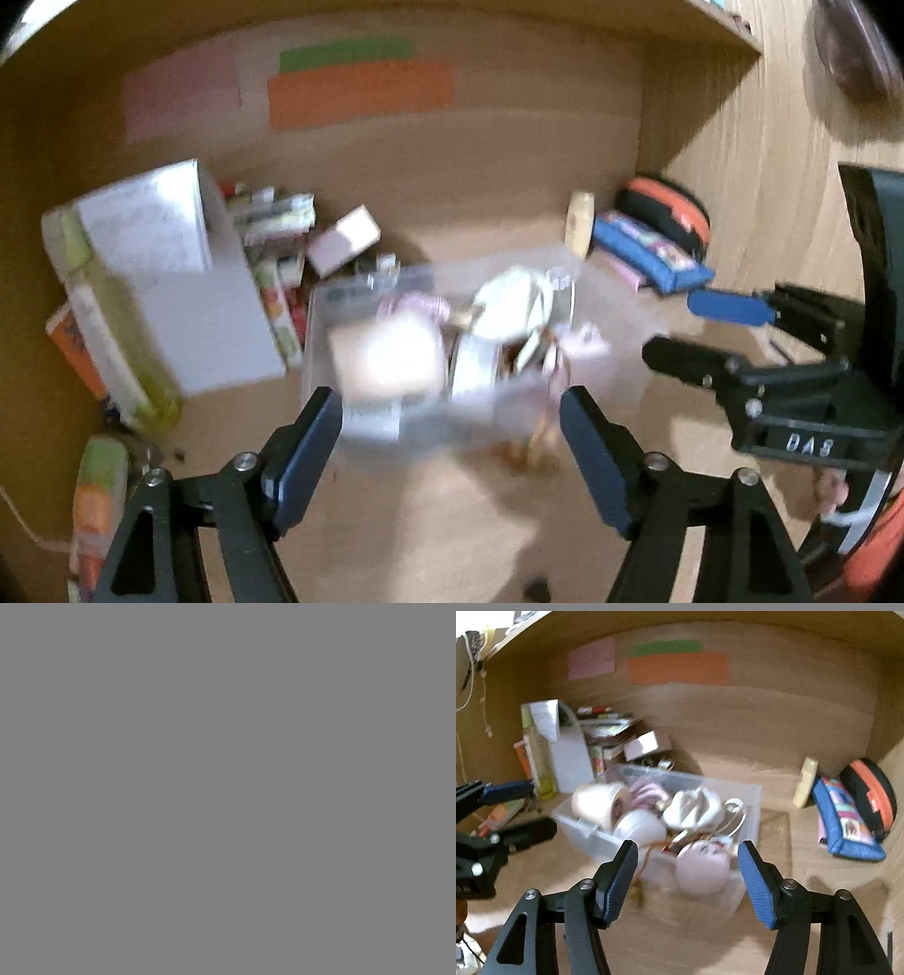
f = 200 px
- what depth is the spot at pixel [684, 675] at
- 330 millimeters.
- what depth is the green strip at [667, 648] at
- 305 millimeters.
- what depth is the pink note at [591, 658] at
- 347 millimeters.
- what depth is the desk at [754, 952] at
- 144 millimeters.
- what depth is the orange sheet at [678, 668] at
- 324 millimeters.
- what depth is the spot at pixel [818, 714] at
- 284 millimeters.
- Is the wooden alcove at [786, 716] nearer the camera than the spot at pixel [743, 762] is?
- Yes.
- Which is nearer in depth, the spot at pixel [658, 965] or the spot at pixel [769, 756]?
- The spot at pixel [658, 965].
